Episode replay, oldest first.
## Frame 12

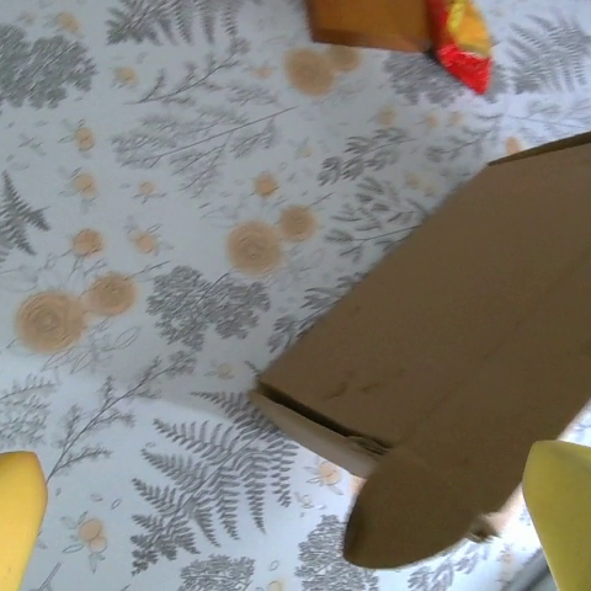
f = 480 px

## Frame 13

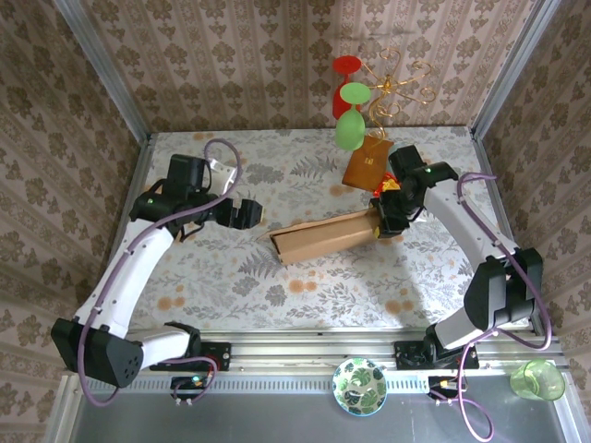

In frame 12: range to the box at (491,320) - 21.2cm
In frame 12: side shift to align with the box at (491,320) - right: 9.4cm
